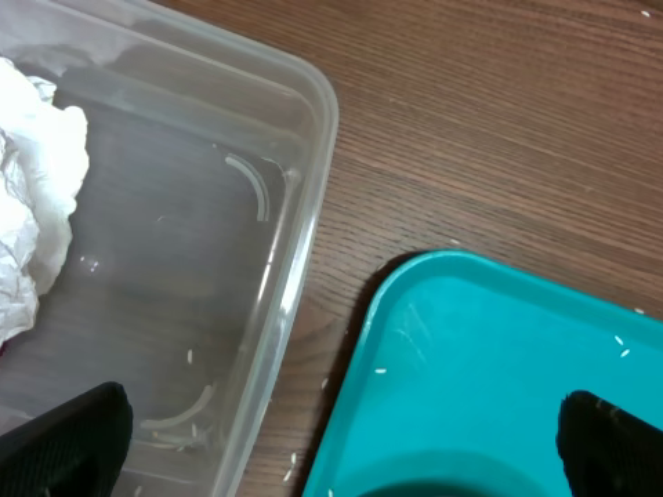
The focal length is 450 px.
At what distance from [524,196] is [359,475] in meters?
0.188

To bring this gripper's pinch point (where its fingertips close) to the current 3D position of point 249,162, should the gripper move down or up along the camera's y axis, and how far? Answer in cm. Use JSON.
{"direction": "up", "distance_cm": 8.1}

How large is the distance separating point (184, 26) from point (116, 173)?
8.6 centimetres

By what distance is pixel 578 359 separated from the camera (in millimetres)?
263

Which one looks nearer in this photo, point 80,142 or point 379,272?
point 80,142

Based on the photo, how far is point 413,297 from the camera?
255 mm

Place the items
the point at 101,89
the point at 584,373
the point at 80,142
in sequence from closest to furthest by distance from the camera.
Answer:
the point at 80,142 < the point at 101,89 < the point at 584,373

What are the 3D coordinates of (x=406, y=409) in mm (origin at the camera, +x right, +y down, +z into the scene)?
(43, 91, 251)

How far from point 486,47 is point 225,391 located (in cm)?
25.2

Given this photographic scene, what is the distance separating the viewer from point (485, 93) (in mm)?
269

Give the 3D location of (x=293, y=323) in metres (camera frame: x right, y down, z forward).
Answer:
(-0.021, 0.042, 0.250)

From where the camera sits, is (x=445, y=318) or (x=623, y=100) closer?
(x=445, y=318)

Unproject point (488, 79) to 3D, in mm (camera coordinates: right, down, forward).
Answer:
(96, -103, 270)

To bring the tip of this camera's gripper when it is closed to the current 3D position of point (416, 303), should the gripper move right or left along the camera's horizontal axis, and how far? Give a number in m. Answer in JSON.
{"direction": "right", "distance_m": 0.046}

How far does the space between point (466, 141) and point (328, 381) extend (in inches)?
6.37

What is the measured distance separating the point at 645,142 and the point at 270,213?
24.3 centimetres

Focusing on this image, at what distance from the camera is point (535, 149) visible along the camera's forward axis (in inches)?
10.65

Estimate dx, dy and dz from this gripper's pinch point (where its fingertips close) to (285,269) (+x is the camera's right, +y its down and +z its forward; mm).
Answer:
(-27, -22, 149)

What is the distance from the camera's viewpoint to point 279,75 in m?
0.255

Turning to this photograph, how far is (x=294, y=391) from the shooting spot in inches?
9.71

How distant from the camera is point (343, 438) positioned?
0.245 m

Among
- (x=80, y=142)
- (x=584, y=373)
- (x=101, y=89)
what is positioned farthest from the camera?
(x=584, y=373)

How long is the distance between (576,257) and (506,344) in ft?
0.233

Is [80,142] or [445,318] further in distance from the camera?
[445,318]

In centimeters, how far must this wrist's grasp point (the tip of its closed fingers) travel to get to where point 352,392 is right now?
15.6

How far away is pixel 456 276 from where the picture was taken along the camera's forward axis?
0.257 m

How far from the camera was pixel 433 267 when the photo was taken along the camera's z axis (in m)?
0.250
